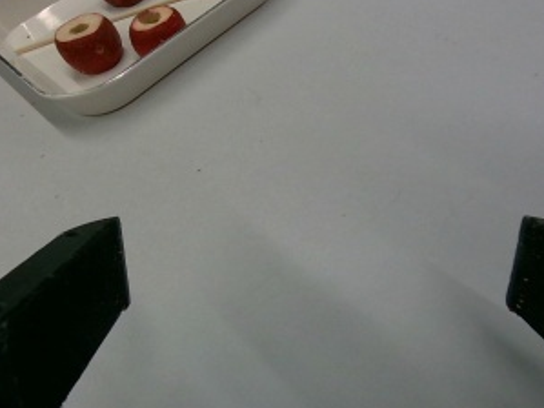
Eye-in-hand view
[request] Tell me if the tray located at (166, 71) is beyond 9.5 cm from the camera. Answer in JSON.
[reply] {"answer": true}
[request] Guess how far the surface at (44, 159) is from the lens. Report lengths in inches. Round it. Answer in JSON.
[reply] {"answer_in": 7}
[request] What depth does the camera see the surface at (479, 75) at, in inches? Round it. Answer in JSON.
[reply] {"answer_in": 6}
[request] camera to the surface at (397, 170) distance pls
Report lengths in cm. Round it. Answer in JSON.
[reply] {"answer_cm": 14}
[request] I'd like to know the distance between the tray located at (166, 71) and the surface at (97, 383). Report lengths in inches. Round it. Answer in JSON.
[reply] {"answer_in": 6}
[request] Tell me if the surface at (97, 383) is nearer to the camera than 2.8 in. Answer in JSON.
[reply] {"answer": false}
